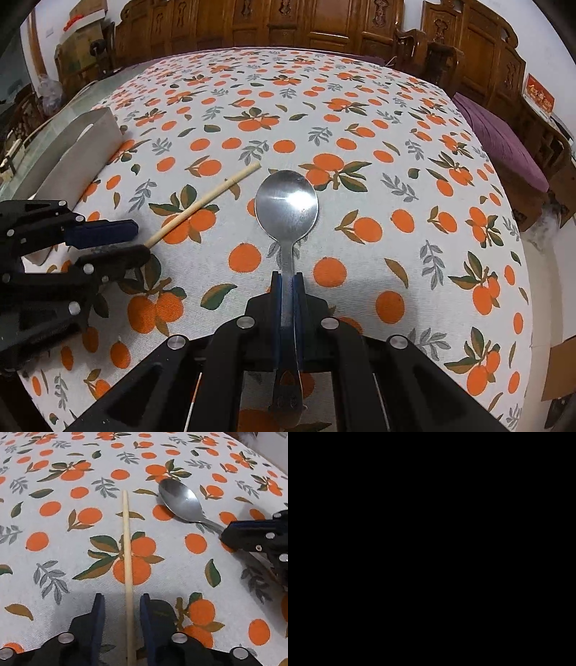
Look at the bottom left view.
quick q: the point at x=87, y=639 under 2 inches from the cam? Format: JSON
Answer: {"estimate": false}
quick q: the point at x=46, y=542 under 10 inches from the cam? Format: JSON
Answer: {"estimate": true}
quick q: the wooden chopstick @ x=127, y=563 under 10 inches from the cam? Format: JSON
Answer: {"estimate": true}
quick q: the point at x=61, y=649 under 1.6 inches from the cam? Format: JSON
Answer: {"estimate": false}
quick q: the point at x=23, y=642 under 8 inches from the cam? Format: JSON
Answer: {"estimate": true}
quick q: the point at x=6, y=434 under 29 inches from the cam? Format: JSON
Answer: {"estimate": true}
